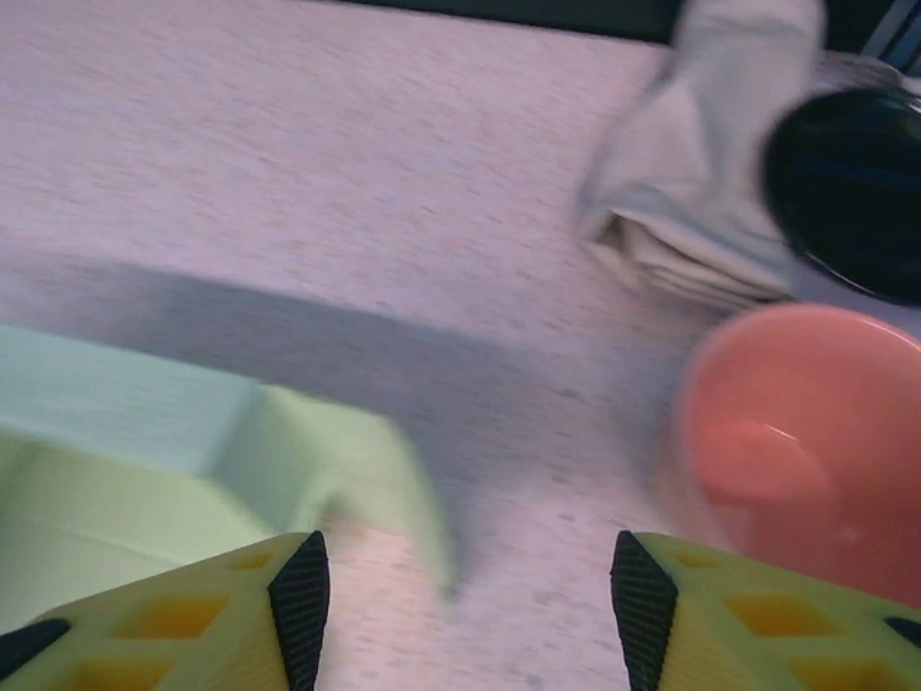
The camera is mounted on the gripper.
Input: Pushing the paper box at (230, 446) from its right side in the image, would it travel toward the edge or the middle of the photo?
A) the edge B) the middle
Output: A
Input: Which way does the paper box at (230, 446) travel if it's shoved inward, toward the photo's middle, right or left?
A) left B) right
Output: B
